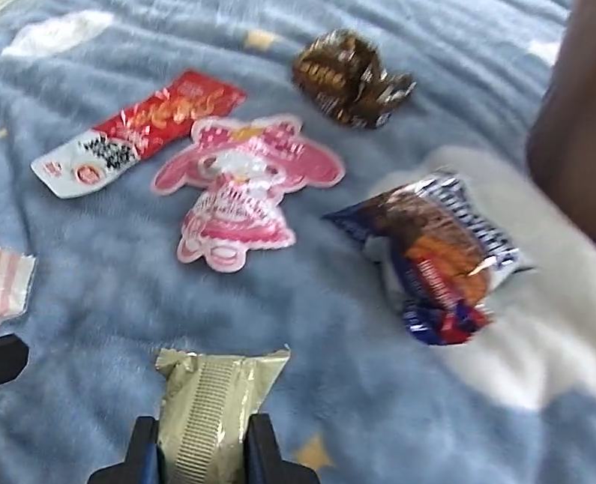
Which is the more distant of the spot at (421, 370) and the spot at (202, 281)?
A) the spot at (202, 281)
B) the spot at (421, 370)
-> A
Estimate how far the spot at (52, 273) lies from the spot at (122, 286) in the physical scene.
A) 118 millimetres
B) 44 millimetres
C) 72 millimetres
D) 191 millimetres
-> B
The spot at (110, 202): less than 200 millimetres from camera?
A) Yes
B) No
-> B
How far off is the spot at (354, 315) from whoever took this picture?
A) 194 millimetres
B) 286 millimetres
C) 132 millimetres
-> A
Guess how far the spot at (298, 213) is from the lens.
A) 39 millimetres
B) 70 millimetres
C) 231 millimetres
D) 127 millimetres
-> C
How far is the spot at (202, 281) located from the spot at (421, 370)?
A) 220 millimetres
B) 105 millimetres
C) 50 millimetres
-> B
